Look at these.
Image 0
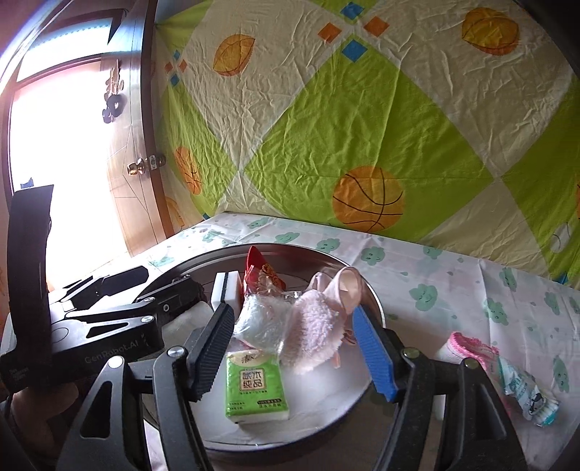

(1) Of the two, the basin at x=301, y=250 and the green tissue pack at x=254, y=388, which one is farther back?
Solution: basin
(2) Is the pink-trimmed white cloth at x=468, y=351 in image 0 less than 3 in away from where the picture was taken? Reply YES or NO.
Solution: NO
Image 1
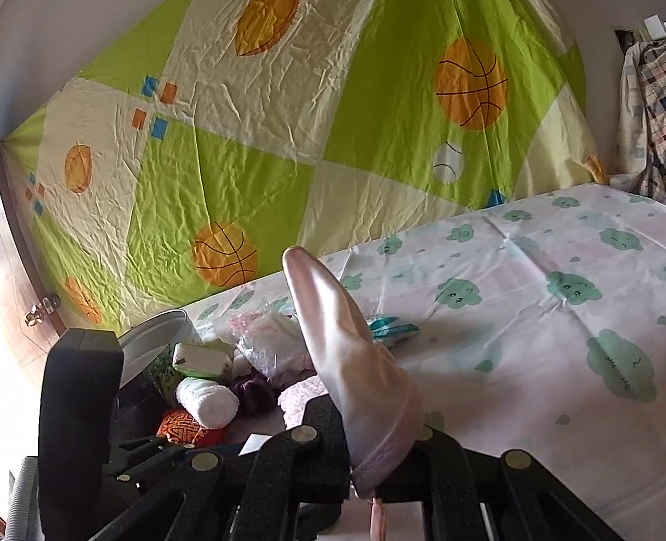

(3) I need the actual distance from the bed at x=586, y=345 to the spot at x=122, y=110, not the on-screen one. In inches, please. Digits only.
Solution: 32.4
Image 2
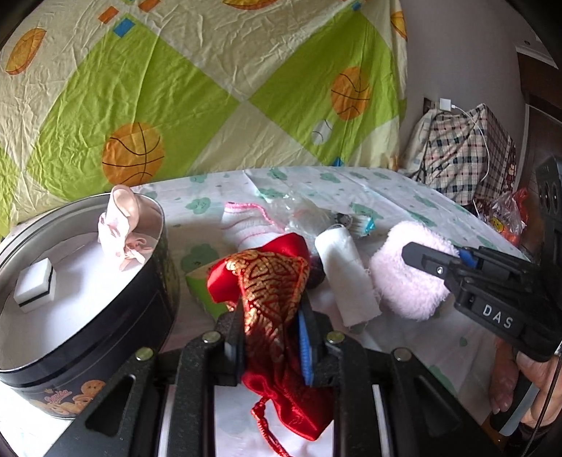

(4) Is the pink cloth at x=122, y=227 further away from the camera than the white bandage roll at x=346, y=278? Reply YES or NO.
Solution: YES
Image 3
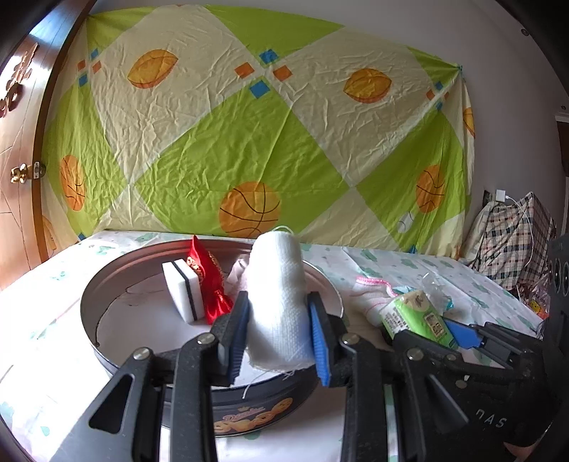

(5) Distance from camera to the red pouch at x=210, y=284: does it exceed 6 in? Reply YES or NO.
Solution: YES
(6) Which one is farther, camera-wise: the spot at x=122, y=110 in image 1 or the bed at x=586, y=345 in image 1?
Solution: spot at x=122, y=110 in image 1
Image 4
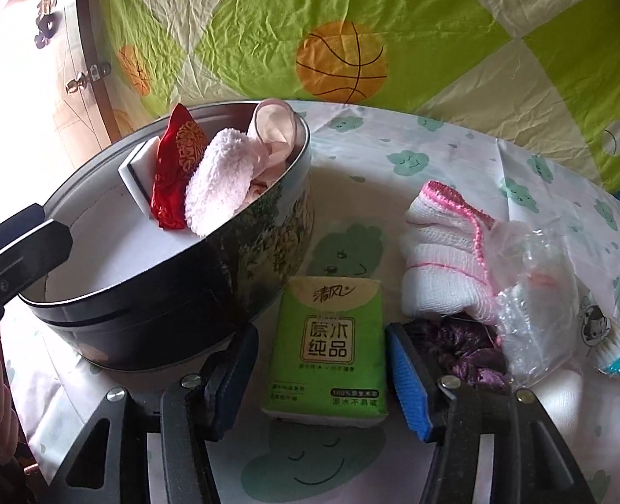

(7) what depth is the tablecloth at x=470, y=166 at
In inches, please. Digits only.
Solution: 10.0
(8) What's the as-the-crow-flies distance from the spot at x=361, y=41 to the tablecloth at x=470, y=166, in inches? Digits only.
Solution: 9.2
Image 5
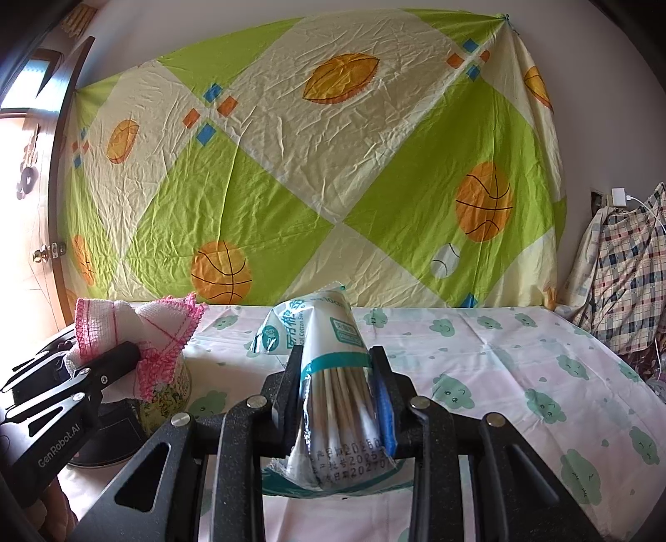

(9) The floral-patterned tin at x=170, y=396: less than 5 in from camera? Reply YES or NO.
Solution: NO
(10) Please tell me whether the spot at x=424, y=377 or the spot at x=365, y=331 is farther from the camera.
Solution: spot at x=365, y=331
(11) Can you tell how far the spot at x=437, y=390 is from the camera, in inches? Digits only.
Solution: 10.0
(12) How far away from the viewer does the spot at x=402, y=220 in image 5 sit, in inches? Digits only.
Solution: 18.1
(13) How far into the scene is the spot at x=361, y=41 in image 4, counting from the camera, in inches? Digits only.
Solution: 11.5
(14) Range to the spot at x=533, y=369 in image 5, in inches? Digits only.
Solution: 10.1
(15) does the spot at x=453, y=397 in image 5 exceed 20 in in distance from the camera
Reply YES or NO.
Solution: NO
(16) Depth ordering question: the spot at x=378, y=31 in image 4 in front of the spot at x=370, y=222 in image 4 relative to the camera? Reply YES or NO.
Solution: NO
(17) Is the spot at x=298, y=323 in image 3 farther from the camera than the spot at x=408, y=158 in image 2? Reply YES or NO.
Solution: NO
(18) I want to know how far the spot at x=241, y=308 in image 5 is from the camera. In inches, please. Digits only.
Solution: 20.3
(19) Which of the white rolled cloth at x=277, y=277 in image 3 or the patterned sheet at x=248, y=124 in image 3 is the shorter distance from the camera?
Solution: white rolled cloth
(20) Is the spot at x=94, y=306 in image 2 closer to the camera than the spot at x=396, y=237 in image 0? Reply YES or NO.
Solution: YES
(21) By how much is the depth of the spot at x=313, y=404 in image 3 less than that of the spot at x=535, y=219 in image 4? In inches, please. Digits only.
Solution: 1.5
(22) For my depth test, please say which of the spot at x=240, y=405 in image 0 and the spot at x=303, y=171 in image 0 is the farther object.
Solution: spot at x=303, y=171 in image 0
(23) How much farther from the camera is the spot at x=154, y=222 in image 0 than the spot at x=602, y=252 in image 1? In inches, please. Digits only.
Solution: 21.6
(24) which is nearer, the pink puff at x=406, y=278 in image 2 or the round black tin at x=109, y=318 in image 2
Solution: round black tin
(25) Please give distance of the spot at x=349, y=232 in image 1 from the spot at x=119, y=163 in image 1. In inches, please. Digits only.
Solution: 20.9
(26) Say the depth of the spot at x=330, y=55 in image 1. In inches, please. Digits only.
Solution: 17.5
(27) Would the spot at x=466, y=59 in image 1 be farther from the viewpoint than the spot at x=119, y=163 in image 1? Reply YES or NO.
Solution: NO
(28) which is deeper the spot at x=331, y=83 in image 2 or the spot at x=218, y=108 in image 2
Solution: spot at x=331, y=83 in image 2
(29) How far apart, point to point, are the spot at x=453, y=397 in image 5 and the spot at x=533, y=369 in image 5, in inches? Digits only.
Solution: 5.5
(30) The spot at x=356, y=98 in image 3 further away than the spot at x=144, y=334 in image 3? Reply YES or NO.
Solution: YES
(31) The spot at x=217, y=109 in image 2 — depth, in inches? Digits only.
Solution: 16.0
